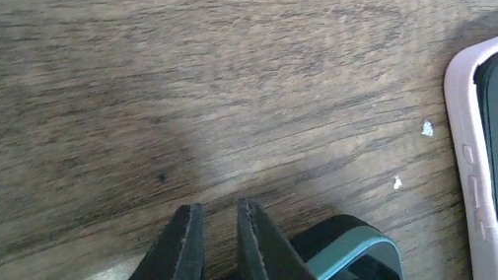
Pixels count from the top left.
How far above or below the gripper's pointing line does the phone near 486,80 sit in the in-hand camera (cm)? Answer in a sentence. Offset is 1.8 centimetres up.
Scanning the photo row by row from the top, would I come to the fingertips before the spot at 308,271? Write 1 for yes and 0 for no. 1.
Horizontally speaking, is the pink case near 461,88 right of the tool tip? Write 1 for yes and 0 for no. 1
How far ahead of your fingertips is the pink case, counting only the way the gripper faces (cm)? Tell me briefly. Approx. 5.0 centimetres.
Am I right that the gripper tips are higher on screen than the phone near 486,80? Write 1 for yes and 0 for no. 0.
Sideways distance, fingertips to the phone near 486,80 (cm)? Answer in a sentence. It comes to 9.2 centimetres to the right.
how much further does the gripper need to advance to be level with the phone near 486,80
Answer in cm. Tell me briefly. Still 4.9 centimetres.
